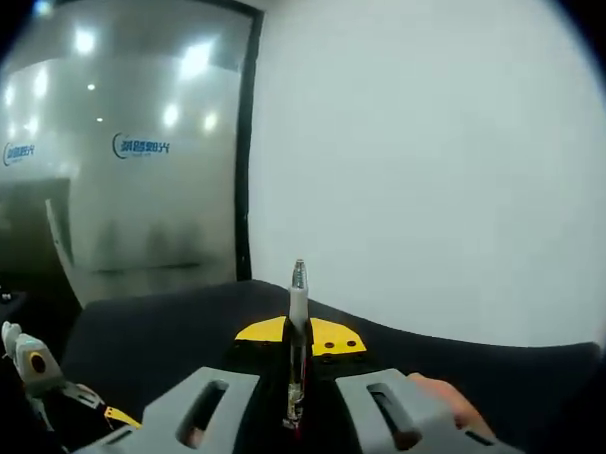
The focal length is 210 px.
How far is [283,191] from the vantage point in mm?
679

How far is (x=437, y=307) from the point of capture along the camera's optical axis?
13.65 inches

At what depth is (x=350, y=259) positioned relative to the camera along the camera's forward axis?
50.6 cm

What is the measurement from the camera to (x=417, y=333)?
0.37 m

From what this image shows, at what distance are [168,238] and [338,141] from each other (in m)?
0.67

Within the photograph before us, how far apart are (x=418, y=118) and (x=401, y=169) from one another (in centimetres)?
12.1

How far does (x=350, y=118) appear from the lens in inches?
18.73

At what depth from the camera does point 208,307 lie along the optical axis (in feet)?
1.71

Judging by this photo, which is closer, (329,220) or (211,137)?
(329,220)

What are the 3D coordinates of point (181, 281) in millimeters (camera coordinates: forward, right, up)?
(707, -470, -214)

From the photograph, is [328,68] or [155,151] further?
[155,151]

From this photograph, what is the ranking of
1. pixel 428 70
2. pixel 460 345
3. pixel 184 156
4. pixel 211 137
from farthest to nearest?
1. pixel 211 137
2. pixel 184 156
3. pixel 428 70
4. pixel 460 345

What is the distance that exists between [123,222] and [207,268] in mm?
384

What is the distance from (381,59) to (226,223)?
31.32 inches

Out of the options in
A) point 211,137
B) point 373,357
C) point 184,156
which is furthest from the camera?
point 211,137

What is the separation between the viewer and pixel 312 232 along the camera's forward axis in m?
0.59

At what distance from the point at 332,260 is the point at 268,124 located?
551 mm

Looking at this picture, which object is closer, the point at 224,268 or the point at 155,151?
the point at 155,151

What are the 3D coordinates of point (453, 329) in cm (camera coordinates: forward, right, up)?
(31.6, 30.8, -21.3)

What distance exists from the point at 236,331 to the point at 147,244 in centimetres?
49.0

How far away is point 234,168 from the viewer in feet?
2.74

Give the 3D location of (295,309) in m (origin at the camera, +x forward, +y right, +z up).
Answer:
(0.118, -0.004, -0.048)

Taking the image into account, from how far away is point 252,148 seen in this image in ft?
2.68
